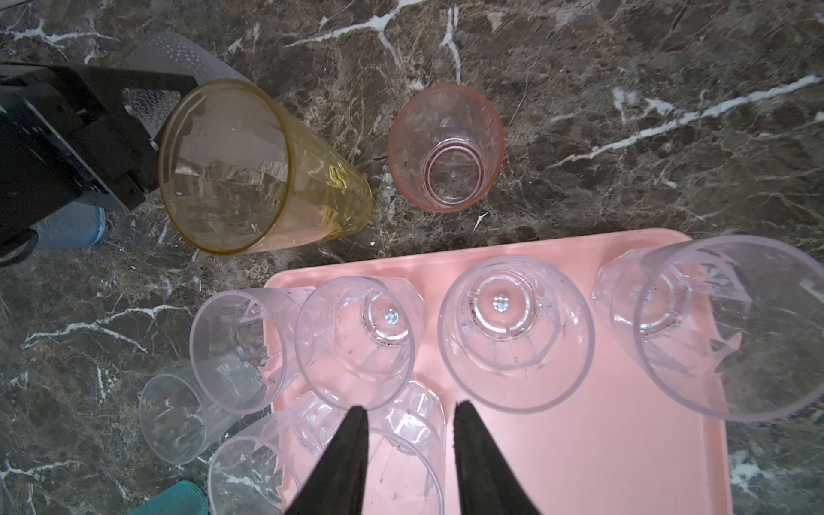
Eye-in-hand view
Gripper fingertips to the salmon-pink rectangular tray at (616, 453), straight line: more than 16 cm? Return a boolean. Answer: true
Reply with right or left: which side of the salmon-pink rectangular tray at (616, 453) is the tall amber-yellow translucent tumbler at (296, 195) on in the image? Answer: left
For the frosted whitish dimpled tumbler at (710, 308) to end up at the tall amber-yellow translucent tumbler at (296, 195), does it shift right or left? Answer: left
Would going 5 cm forward take the gripper's fingertips beyond the tall amber-yellow translucent tumbler at (296, 195)? Return a boolean. Answer: false
Starting from the frosted whitish dimpled tumbler at (710, 308), which way in the image do you go to reach the tall amber-yellow translucent tumbler at (296, 195): up or down? Answer: up
